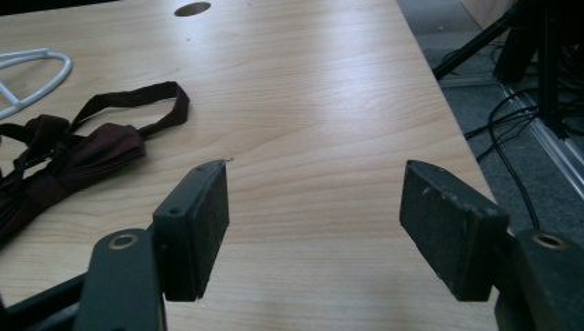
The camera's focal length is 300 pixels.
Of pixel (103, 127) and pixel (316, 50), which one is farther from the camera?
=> pixel (316, 50)
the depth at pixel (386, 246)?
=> approx. 138 mm
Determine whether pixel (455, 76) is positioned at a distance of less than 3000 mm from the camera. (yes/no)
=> yes
